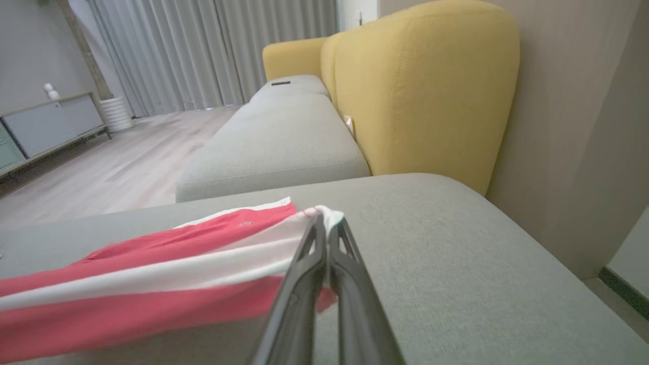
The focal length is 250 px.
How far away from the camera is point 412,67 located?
51.8cm

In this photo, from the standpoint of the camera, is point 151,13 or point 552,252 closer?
point 552,252

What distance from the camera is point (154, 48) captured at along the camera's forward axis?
3.203m

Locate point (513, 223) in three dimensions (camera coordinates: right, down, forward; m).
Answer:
(0.291, 0.033, 0.379)

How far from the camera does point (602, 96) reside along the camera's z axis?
0.394m

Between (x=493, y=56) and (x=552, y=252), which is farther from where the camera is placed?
(x=552, y=252)

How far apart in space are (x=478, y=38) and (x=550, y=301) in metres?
0.500

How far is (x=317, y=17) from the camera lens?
3225mm

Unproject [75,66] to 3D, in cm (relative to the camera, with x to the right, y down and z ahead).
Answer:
(-282.3, -154.6, 266.9)

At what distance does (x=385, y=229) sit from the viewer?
365mm

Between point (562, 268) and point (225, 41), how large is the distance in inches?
159.02

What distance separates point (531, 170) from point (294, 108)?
946 millimetres

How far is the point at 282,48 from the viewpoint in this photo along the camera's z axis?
2.597m

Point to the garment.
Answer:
[152, 273]

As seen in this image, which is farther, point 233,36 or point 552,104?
point 233,36

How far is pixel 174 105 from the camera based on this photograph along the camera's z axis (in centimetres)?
360.2

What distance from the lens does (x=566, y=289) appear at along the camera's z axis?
0.877ft

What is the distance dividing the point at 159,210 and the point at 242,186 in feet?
0.745
